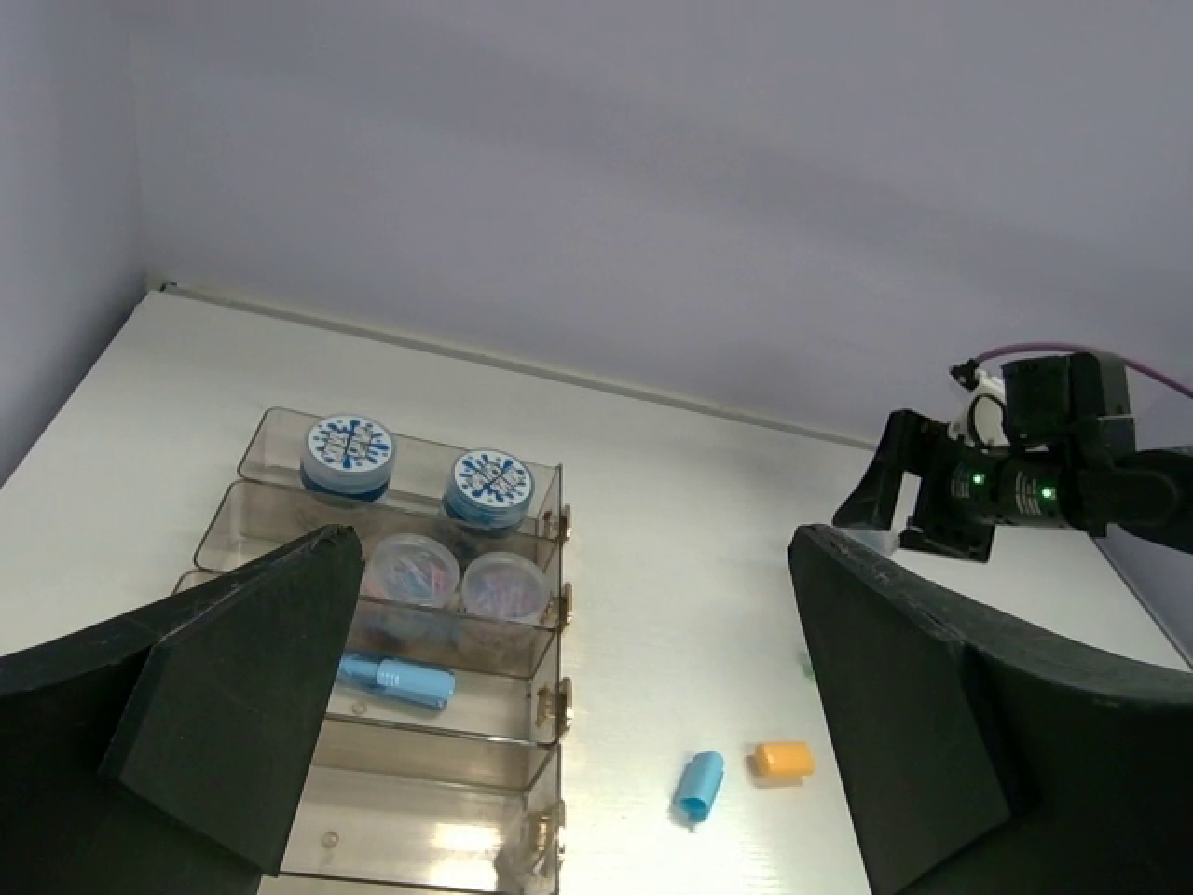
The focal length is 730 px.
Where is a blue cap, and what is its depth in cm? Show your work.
Pixel: (701, 778)
Endpoints: (688, 815), (711, 752)
Span in the image = √((711 − 688)² + (815 − 752)²) = 67 px
Physical span ≈ 4.2 cm
Distance from the camera = focal length × physical span ÷ span in the image = 730 × 4.2 ÷ 67 = 45.8 cm
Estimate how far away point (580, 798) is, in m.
0.46
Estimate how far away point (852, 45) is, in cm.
62.5
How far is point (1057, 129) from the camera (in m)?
0.69
